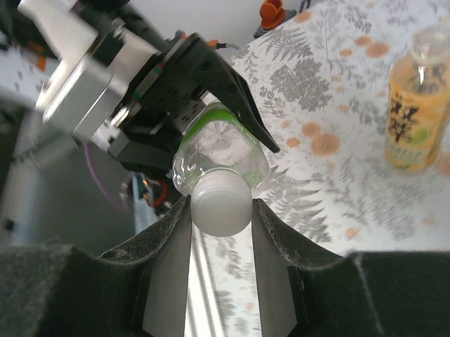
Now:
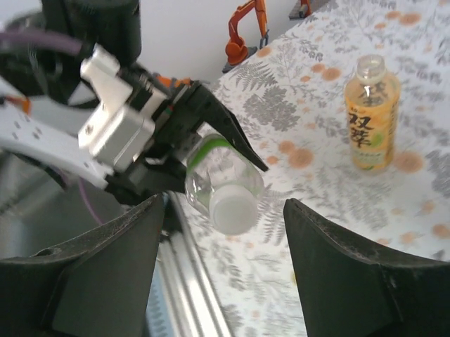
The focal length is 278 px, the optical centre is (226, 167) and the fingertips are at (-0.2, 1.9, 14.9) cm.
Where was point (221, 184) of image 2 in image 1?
[212, 169]
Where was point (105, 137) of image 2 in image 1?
[60, 98]
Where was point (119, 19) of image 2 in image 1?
out of view
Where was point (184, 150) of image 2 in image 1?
[184, 120]
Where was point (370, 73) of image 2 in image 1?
[430, 50]
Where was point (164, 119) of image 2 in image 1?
[151, 80]
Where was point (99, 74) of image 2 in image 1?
[45, 8]
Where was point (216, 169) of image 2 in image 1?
[209, 148]
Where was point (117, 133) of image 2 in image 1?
[74, 92]
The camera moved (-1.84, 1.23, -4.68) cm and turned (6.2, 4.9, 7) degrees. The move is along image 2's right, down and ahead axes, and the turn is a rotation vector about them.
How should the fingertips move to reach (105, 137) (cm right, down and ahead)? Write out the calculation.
In image 1: (60, 98)
Lens distortion: small
Corrected for the turn = (60, 98) rotated by (-6.2, -4.9, -7) degrees = (23, 149)
Shift in x = 23 - 105 = -82 px
Pixels from centre = 23 - 226 = -203 px
Depth = (focal length * move right - pixels from centre * move ahead) / shift = (278 * (-1.84) - (-203) * (-4.68)) / (-82) = (-511.52 - 950.04) / (-82) = -1461.56 / (-82) = 17.8 cm
Right of the camera = (x - centre x) * depth / focal length = (105 - 226) * 17.8 / 278 = -7.7 cm
Down from the camera = (y - centre y) * depth / focal length = (137 - 167) * 17.8 / 278 = -1.9 cm
From the fingertips = (right, down, depth) - fingertips = (-7.7, -1.9, 17.8) - (-0.2, 1.9, 14.9) = (-7.5, -3.8, 2.9) cm
Is that point where the fingertips would close? no
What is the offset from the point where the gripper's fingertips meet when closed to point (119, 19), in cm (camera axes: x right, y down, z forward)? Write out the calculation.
In image 1: out of view, so can't triangulate
Depth by eye: about 21.0 cm
Right of the camera: about -8.2 cm
Down from the camera: about -11.4 cm
From the fingertips = (right, down, depth) - fingertips = (-8.2, -11.4, 21.0) - (-0.2, 1.9, 14.9) = (-8.0, -13.3, 6.1) cm
Is that point where the fingertips would close? no
